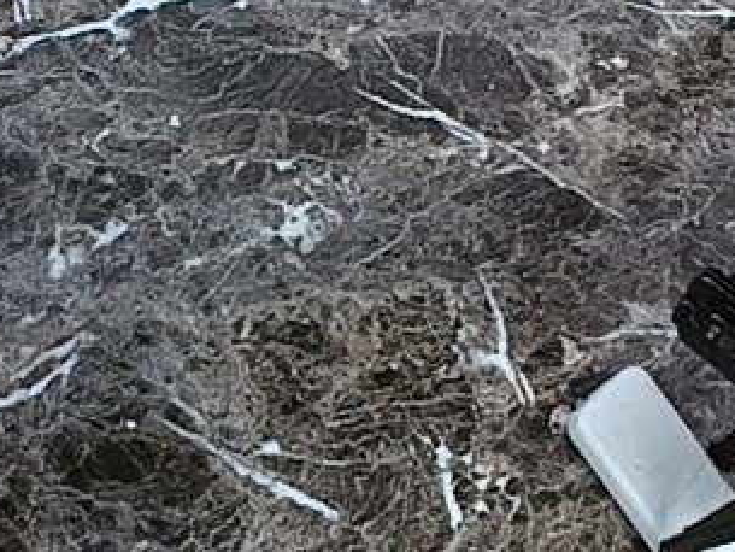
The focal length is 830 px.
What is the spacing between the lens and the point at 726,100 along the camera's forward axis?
21.37 inches

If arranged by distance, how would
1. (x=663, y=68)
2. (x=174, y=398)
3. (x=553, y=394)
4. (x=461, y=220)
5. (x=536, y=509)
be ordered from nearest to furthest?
(x=174, y=398), (x=536, y=509), (x=553, y=394), (x=461, y=220), (x=663, y=68)

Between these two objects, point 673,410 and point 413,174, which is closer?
point 673,410

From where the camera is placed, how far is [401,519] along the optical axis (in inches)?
13.89

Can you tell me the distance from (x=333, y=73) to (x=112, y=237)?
0.523 feet

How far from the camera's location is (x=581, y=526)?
0.375 metres

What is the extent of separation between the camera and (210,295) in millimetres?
374

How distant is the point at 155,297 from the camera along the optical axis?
365 millimetres

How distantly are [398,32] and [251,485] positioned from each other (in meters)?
0.279

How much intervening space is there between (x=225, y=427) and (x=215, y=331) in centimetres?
4.5

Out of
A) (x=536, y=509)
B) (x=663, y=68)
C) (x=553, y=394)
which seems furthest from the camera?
(x=663, y=68)

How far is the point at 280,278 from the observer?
0.388 m

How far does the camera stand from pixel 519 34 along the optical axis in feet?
1.663

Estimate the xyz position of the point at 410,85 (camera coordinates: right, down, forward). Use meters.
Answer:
(0.025, -0.108, 0.462)

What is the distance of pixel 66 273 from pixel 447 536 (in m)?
0.208

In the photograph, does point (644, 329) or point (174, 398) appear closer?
point (174, 398)

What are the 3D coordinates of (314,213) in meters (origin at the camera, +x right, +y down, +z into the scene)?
(-0.026, -0.031, 0.407)

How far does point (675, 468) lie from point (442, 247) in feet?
0.534

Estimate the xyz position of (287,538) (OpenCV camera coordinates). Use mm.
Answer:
(-32, 111, 336)

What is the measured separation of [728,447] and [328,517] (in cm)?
20.7

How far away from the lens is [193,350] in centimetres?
36.0

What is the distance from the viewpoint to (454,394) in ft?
1.268

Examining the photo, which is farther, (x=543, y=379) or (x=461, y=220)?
(x=461, y=220)
